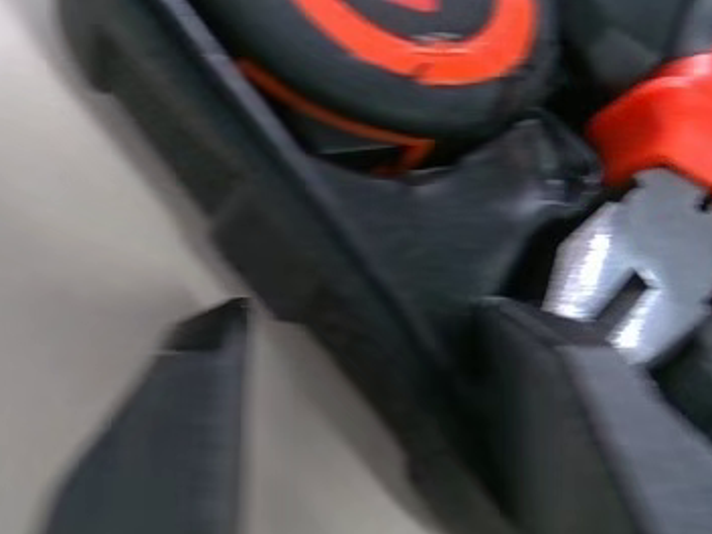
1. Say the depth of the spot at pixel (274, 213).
9.3 cm
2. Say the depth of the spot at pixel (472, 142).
11.6 cm
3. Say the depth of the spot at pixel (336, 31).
10.5 cm
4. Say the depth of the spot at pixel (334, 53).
10.4 cm
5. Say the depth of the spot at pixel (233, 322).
8.4 cm
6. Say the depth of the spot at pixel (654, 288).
11.9 cm
